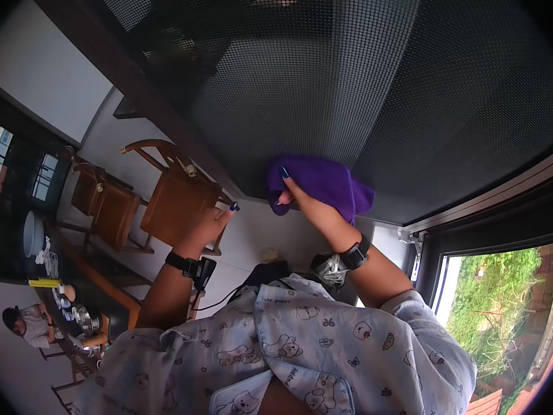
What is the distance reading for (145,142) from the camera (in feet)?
2.819

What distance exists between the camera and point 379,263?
1.030 feet

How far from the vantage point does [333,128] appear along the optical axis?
798 mm

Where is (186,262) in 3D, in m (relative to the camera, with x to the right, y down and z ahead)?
(-0.164, 0.100, 0.355)

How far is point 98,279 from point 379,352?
48.03 inches

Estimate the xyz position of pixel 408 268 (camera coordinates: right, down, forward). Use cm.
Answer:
(40.4, 18.2, 53.6)

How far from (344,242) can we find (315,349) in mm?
167

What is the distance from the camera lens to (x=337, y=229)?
315 mm

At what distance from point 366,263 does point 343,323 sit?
0.126 meters

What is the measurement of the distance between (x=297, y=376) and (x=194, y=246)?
11.80 inches

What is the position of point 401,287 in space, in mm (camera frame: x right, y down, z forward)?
(213, 134, 297)

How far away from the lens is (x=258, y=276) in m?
0.864

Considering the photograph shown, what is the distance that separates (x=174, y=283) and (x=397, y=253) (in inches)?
24.30

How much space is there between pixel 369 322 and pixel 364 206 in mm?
194

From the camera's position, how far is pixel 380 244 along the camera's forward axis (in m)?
0.594

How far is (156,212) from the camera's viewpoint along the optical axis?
1105 millimetres

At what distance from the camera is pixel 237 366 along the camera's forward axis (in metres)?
0.180

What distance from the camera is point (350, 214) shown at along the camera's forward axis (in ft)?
1.085
